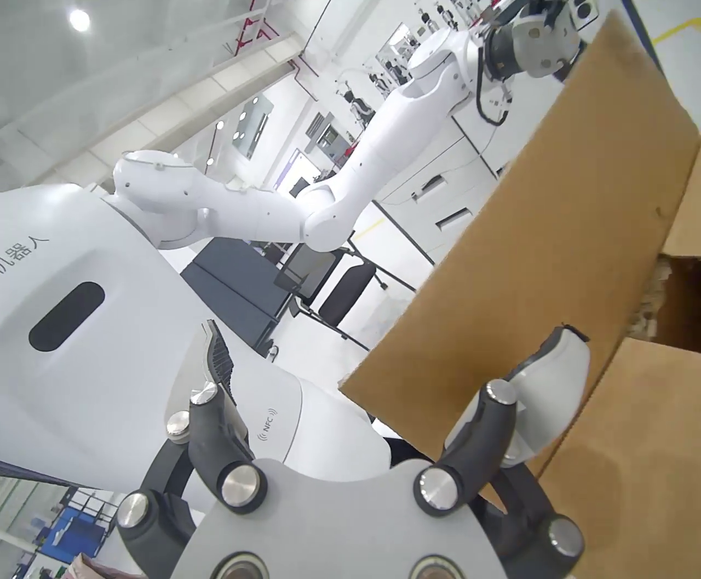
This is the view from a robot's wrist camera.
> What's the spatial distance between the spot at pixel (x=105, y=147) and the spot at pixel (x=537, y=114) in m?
4.80 m.
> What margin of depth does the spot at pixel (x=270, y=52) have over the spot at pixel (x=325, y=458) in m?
3.66 m.
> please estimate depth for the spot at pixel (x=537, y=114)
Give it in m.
0.50 m.
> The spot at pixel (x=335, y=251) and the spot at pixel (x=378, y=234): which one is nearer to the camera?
The spot at pixel (x=335, y=251).
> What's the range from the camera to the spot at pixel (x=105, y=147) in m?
3.25 m.
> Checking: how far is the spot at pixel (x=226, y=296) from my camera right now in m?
2.66 m.
